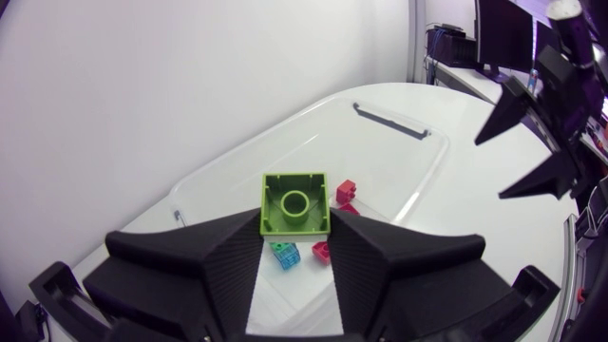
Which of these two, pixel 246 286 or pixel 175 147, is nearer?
pixel 246 286

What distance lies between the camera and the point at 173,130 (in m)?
0.43

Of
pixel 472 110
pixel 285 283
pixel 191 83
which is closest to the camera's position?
pixel 285 283

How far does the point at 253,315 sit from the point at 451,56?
4.634 feet

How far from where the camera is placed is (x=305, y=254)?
309 millimetres

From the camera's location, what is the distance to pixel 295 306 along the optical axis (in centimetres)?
24.4

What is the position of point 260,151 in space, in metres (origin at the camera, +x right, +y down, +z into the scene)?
(-0.042, -0.004, 0.260)

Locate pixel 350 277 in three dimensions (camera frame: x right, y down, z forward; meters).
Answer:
(0.020, 0.044, 0.066)

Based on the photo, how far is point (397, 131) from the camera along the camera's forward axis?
0.27m

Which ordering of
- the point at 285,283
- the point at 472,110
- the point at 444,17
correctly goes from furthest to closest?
the point at 444,17 > the point at 472,110 > the point at 285,283

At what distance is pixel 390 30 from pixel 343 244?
121.9 centimetres

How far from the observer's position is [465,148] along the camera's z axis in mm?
431

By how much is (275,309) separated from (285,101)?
0.55 meters

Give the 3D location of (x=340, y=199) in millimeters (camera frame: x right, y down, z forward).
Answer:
(80, 77, 365)

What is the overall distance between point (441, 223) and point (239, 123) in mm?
519

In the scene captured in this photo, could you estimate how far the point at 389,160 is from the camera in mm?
300

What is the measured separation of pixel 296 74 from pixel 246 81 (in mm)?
179

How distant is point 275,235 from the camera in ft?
0.30

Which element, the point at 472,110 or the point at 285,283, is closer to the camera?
the point at 285,283

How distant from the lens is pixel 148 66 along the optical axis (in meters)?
0.33

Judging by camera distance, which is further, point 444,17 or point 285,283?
point 444,17

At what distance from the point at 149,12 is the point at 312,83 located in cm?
53.2

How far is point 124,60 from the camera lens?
0.29 metres
